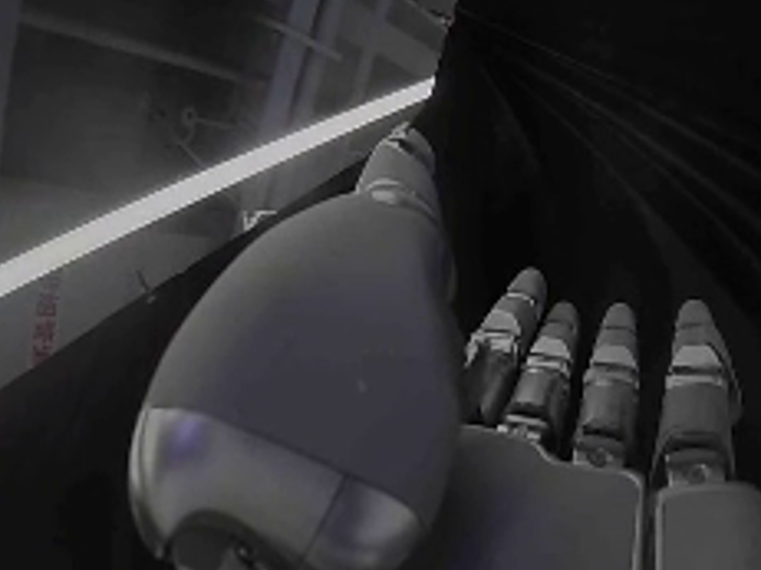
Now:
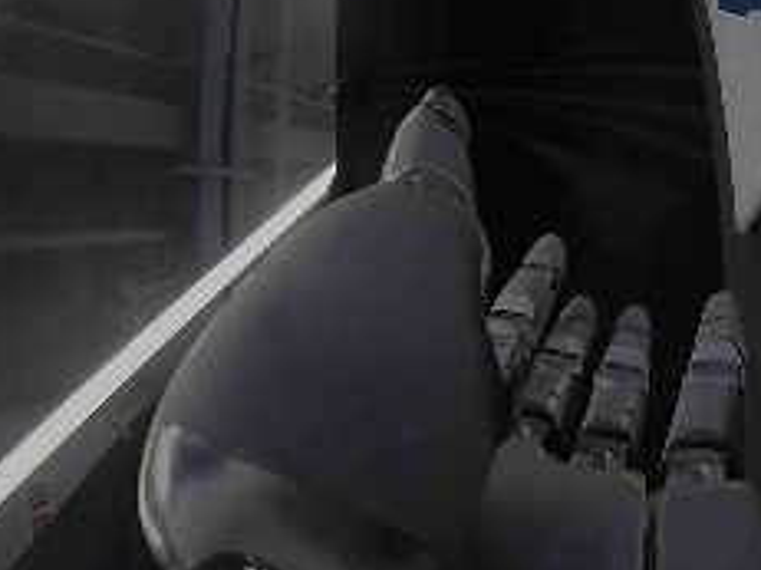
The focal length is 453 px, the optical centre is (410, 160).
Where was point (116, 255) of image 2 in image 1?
[184, 80]
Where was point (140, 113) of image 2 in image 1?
out of view
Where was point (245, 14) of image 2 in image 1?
out of view
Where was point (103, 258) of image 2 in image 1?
[170, 78]
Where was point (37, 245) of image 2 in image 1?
[108, 44]
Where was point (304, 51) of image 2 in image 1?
out of view
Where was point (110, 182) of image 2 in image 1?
[195, 8]
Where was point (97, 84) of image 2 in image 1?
out of view
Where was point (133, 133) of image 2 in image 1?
out of view
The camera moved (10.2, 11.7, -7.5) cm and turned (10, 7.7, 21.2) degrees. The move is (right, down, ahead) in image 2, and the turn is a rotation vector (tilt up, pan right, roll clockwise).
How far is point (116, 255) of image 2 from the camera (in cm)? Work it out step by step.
Same point in image 1: (184, 80)
Lens distortion: too large to triangulate
Depth ≈ 192.2 cm
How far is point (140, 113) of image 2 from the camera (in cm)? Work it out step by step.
Same point in image 1: out of view, so can't triangulate
Depth ≈ 203.1 cm
